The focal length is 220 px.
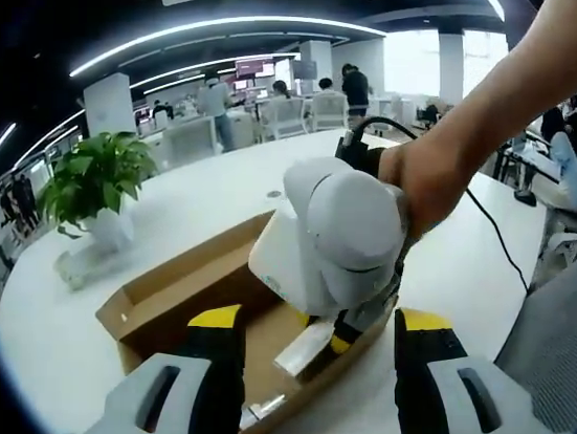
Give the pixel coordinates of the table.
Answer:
(472,320)

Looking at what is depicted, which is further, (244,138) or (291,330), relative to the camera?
(244,138)

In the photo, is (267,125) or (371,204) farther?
(267,125)

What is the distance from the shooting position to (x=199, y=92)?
2.366 m

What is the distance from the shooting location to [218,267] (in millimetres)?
358

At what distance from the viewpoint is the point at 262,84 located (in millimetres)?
3296

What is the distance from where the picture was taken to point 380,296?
0.465 feet

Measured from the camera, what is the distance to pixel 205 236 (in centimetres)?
47.6

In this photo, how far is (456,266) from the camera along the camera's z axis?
0.298 meters

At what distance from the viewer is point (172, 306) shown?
21.5 cm

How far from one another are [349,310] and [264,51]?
23.896 feet

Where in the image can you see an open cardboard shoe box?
(169, 287)

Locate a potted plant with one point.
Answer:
[95, 177]

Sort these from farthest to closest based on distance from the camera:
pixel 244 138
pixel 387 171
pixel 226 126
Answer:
1. pixel 244 138
2. pixel 226 126
3. pixel 387 171

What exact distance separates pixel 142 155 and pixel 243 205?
32.1 cm

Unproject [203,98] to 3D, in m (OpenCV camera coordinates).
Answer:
(-1.104, -1.471, 2.366)

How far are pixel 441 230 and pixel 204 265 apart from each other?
0.473 m

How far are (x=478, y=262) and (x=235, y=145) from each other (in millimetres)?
3144

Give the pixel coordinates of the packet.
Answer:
(302, 350)

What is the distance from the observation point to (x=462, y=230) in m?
0.369

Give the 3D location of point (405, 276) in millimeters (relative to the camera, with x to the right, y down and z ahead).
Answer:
(184, 95, 309)
